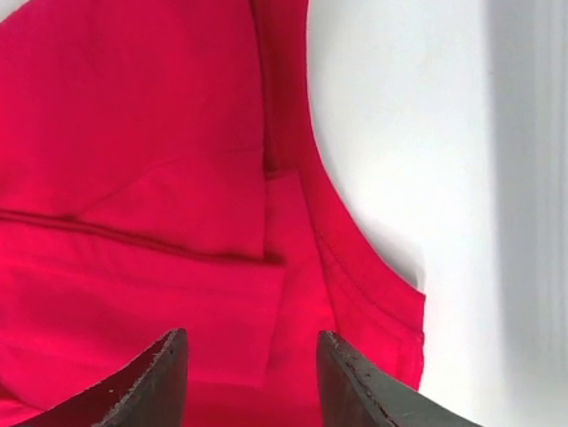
Need to know: does aligning with the cloth near (108, 181) require a leftward move of the jaws? -> yes
how far ahead along the gripper direction is the cloth near (108, 181) -> 86 mm
